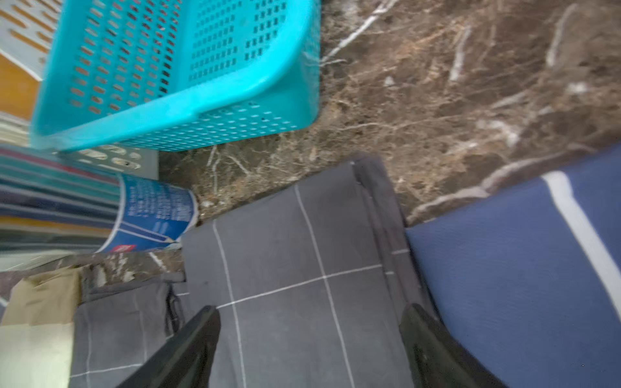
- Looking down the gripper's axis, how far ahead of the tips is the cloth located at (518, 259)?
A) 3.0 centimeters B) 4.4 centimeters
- A)
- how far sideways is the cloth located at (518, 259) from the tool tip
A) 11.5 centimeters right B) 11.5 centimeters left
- A)
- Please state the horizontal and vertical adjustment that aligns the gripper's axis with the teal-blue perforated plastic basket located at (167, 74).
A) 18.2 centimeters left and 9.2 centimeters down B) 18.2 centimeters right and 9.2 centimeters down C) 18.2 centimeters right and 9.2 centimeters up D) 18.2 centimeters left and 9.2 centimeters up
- D)
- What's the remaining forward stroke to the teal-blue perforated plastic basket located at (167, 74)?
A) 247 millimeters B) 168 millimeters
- A)
